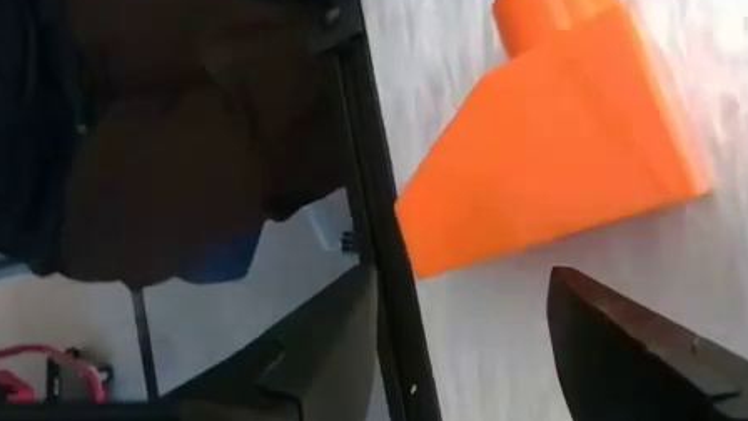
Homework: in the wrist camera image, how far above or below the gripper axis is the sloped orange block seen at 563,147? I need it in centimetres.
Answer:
up by 2.8
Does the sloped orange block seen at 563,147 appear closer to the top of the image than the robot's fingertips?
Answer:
yes
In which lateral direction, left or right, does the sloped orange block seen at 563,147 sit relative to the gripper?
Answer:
right
